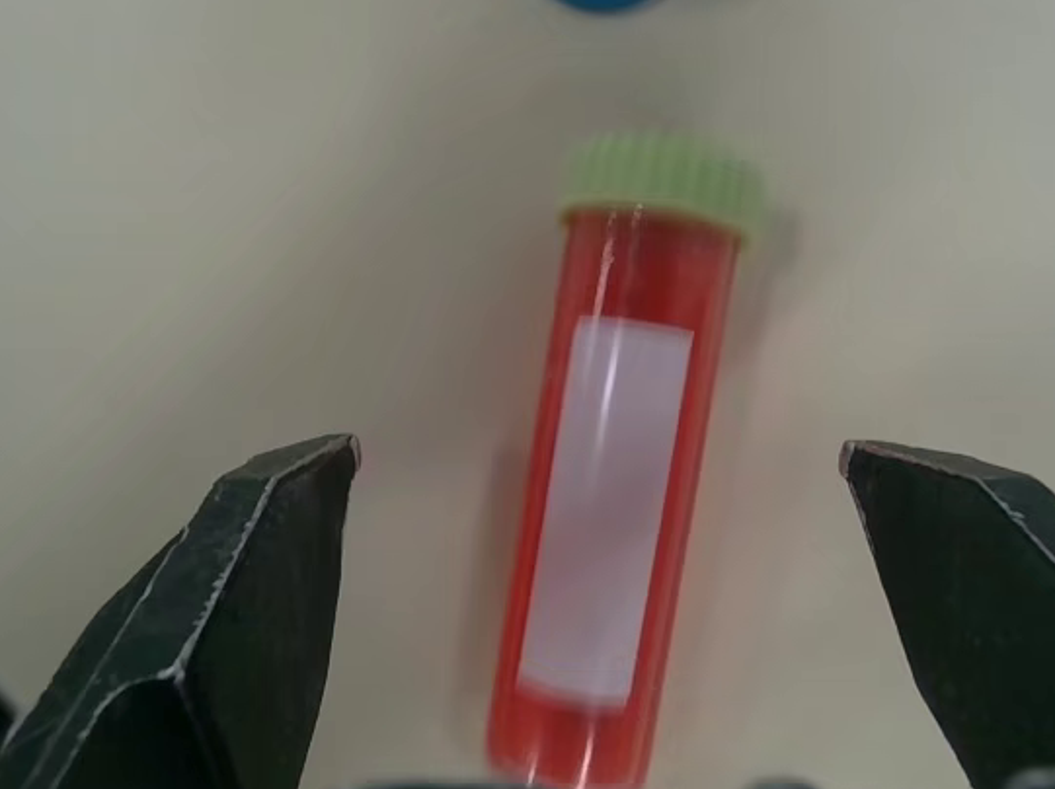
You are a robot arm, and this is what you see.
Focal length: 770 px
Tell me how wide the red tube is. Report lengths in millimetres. Edge to edge, the red tube spans 27 millimetres.
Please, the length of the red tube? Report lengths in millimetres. A ruler laid along the red tube would read about 96 millimetres.
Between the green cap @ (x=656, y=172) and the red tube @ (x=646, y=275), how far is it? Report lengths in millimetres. The 3D distance between the red tube @ (x=646, y=275) and the green cap @ (x=656, y=172) comes to 16 millimetres.
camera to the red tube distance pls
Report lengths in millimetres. In this image, the depth of the red tube is roughly 124 millimetres.
